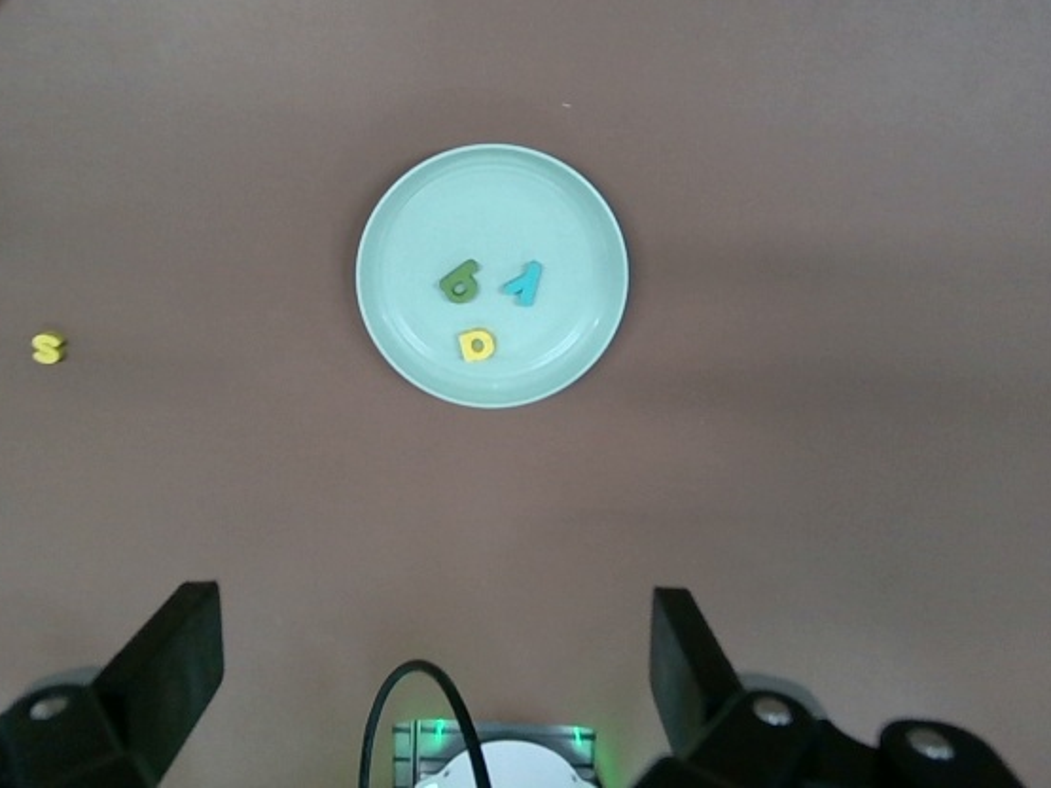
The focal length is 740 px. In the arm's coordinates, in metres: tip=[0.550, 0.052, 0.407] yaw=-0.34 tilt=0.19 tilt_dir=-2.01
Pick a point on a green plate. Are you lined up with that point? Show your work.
Green plate: at (430, 199)
Spot straight below the gripper: (481, 255)
Gap right in the image ≈ -0.036 m
Gap up in the image ≈ 0.042 m
Image right, in the arm's axes = (cos(yaw), sin(yaw)) = (cos(-0.34), sin(-0.34)) = (0.943, -0.333)
Image up, in the arm's axes = (-sin(yaw), cos(yaw)) = (0.333, 0.943)
Move = gap right × image right + gap up × image up = -0.036 × (0.943, -0.333) + 0.042 × (0.333, 0.943) = (-0.020, 0.052) m
Target = tip + move = (0.550, 0.052) + (-0.020, 0.052) = (0.530, 0.104) m
Distance to move = √((-0.020)² + 0.052²) = 0.056 m
Lined up (within 0.02 m)? 0.056 ≥ 0.02, so no
